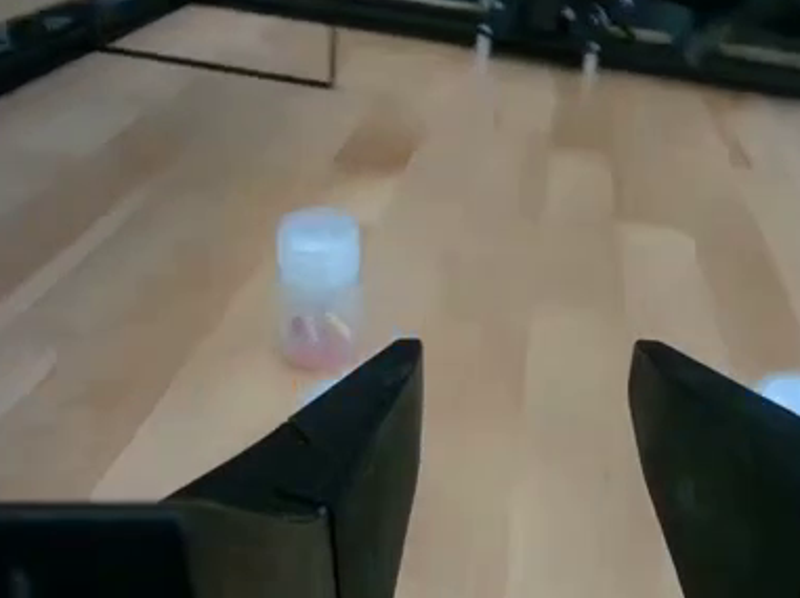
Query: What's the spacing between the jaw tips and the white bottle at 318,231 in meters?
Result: about 0.173 meters
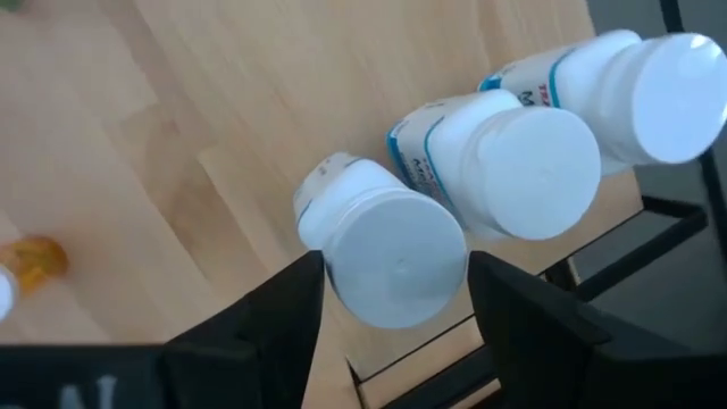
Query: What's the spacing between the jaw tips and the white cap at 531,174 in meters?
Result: about 0.047 meters
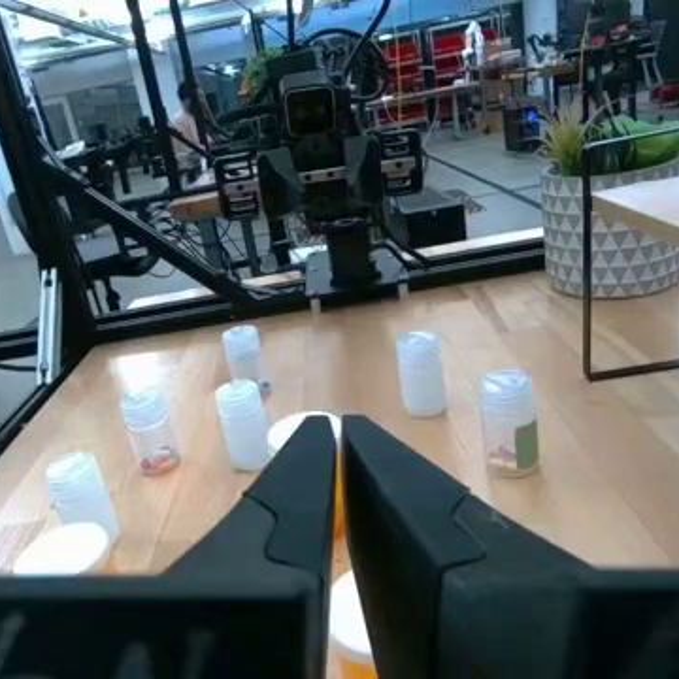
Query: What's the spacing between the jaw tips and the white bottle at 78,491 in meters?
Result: about 0.317 meters
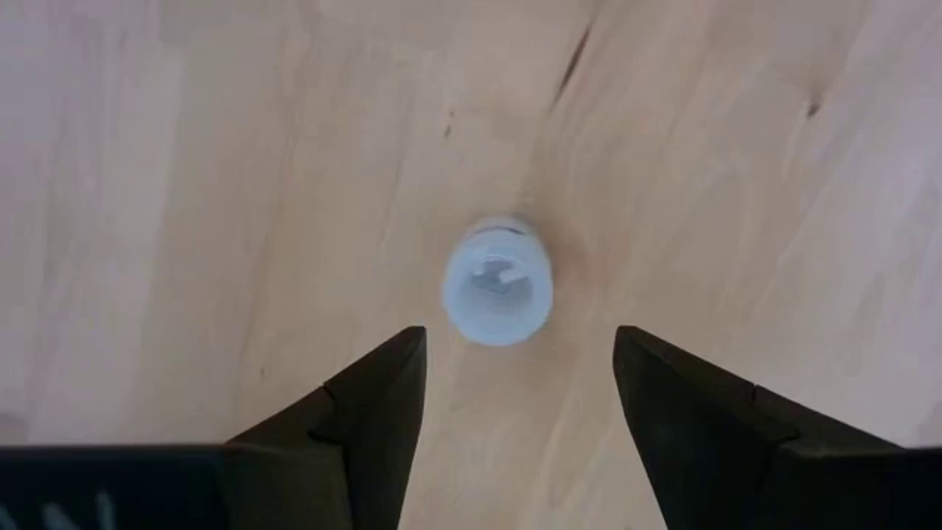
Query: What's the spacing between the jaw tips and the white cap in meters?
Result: about 0.032 meters
